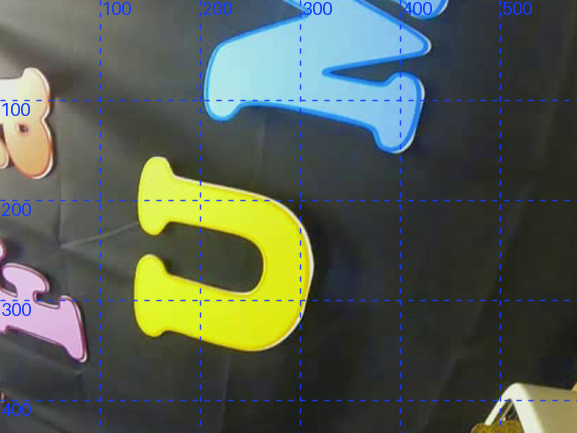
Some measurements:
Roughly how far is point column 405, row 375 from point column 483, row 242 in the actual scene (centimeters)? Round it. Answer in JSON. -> {"answer_cm": 26}
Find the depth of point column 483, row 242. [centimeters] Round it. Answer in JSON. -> {"answer_cm": 55}
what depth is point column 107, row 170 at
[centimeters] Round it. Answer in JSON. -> {"answer_cm": 70}
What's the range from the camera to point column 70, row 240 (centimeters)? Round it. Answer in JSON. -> {"answer_cm": 75}
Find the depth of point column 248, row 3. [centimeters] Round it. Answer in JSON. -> {"answer_cm": 56}
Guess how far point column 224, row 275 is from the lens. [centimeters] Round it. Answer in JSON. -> {"answer_cm": 68}
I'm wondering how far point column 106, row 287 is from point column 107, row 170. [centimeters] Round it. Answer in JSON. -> {"answer_cm": 24}
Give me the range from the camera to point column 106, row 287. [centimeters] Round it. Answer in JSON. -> {"answer_cm": 75}
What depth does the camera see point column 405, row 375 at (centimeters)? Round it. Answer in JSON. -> {"answer_cm": 62}
